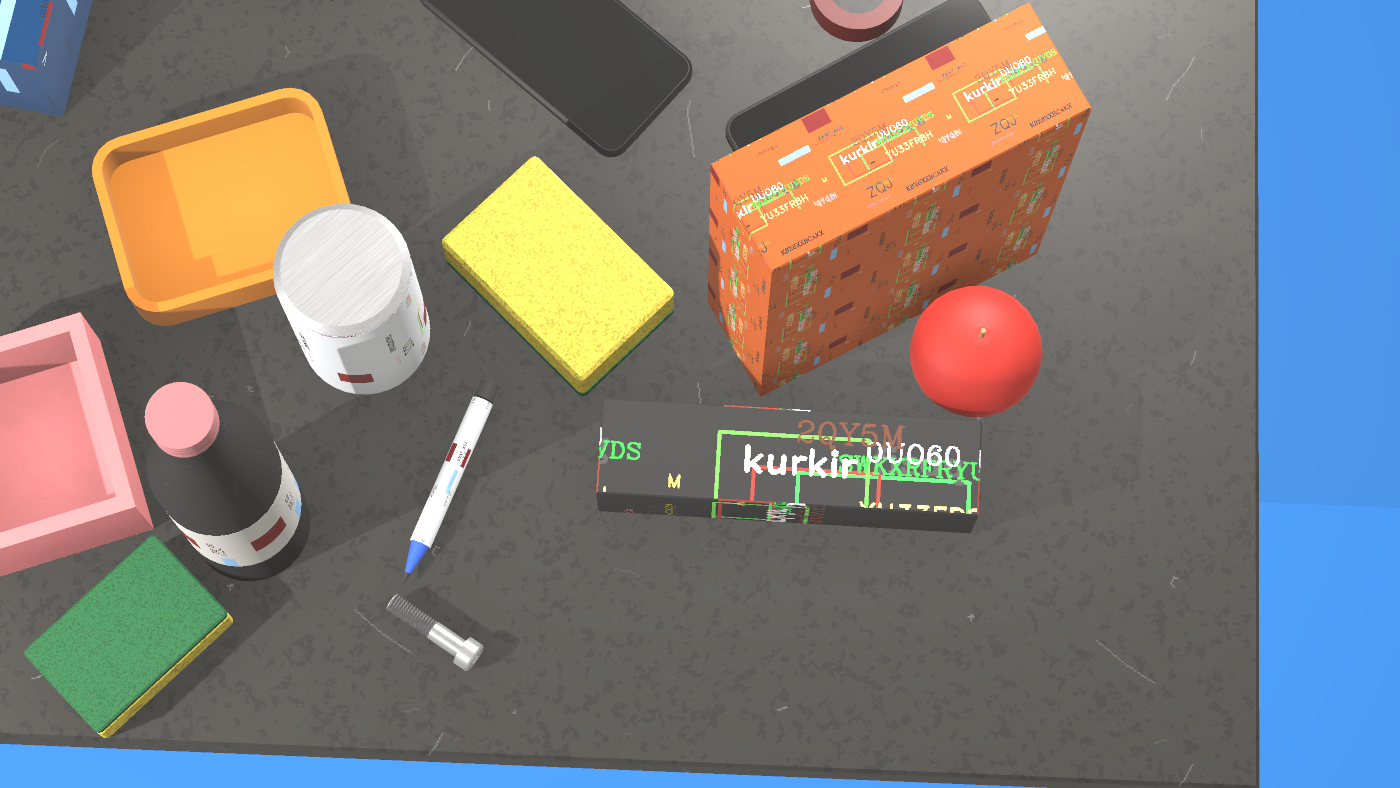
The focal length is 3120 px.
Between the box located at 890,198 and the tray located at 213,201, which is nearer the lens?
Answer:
The box
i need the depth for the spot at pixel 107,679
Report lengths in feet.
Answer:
5.0 ft
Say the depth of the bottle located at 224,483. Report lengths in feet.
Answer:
4.6 ft
